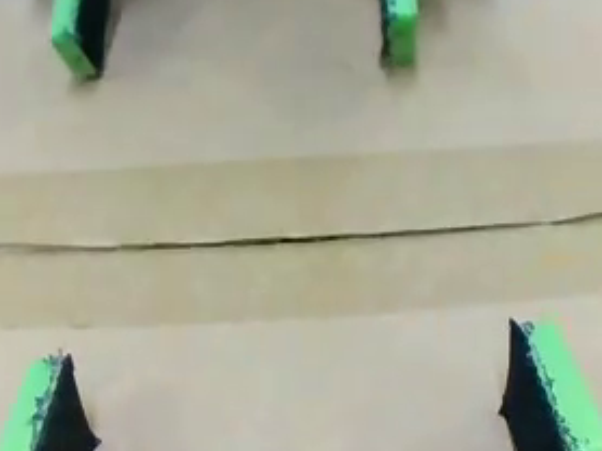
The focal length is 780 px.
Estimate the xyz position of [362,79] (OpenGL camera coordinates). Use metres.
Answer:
(0.016, 0.038, -0.203)

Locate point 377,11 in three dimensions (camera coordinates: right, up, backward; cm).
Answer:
(2.3, 6.1, -22.2)

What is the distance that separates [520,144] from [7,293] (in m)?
0.124

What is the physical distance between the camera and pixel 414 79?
20.2 centimetres

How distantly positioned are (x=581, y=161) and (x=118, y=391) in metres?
0.121

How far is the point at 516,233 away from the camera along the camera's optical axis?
0.558 feet

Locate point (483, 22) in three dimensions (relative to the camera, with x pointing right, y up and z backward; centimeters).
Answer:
(5.3, 5.8, -21.8)

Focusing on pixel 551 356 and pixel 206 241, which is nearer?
pixel 551 356

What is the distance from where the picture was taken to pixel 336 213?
175mm

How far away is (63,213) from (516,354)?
0.349 feet

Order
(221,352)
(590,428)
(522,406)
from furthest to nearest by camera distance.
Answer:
(221,352)
(522,406)
(590,428)

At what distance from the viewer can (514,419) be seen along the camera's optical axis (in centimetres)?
13.4

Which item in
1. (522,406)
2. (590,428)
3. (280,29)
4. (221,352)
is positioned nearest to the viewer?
(590,428)

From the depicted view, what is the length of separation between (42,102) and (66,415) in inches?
4.15

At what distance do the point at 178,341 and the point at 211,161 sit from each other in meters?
0.049

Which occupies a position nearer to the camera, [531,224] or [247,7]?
[531,224]

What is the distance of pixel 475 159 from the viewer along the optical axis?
18.3 cm

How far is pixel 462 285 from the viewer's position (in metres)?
0.162

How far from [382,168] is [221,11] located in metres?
0.078

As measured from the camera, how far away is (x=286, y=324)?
6.20 inches

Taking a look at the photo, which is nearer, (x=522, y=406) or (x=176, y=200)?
(x=522, y=406)

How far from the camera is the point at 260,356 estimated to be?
0.501ft

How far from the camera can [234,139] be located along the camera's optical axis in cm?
19.2
